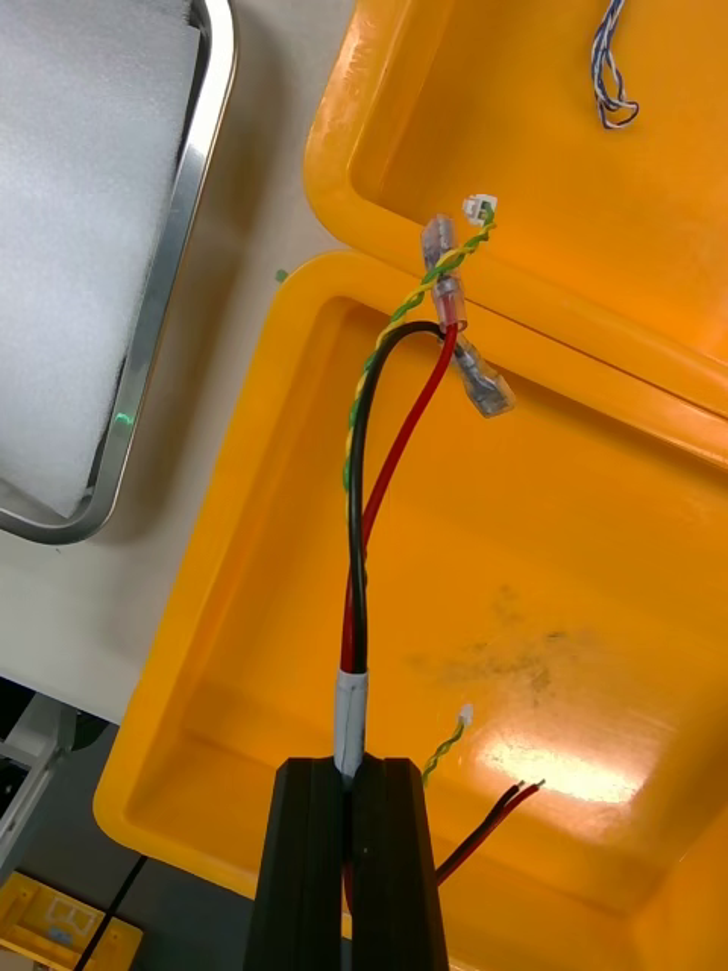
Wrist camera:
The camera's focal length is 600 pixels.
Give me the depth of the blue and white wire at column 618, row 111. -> approx. 232 millimetres
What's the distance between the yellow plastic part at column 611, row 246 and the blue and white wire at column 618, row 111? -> approx. 50 millimetres
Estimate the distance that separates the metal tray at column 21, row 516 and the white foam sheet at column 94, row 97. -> approx. 188 millimetres
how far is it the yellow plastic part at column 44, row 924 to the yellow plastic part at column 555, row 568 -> approx. 1793 millimetres
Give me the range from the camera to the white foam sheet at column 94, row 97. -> approx. 246 millimetres
